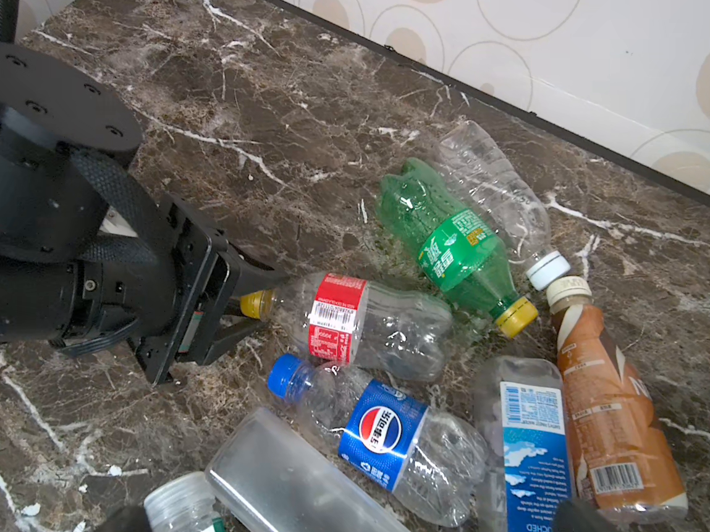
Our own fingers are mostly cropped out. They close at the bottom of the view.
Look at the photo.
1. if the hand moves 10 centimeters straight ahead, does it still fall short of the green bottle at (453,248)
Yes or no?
yes
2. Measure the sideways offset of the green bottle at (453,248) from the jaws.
8 centimeters to the right
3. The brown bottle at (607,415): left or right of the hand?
right
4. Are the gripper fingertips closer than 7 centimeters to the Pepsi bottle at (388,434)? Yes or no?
no
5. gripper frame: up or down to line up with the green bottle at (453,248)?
down
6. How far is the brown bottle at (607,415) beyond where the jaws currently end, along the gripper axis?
14 centimeters
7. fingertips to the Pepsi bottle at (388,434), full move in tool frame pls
3 centimeters to the right, 11 centimeters down, 13 centimeters forward
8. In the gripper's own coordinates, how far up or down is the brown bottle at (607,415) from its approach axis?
10 centimeters down
